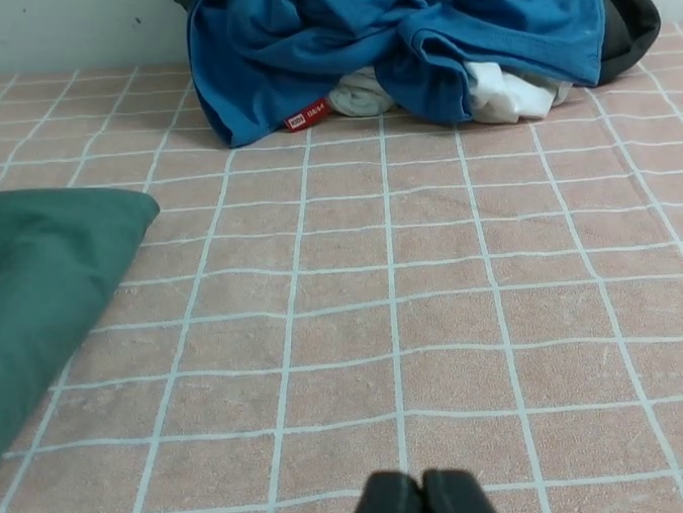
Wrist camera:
1. Can you tell how far the small red tag at 303,117 is from the camera (millimetres)?
615 mm.
2. Tell me if the spot at 89,60 is nearer to the camera than 430 mm.
No.
3. distance from the small red tag at 303,117 to the spot at 676,349 (millimetres)?
320 mm.
4. So how far is the spot at 93,276 from the spot at 271,204 (millimetres)?
134 mm.
5. Could you estimate how far the spot at 379,245 is from the camera (millimetres)?
473 mm.
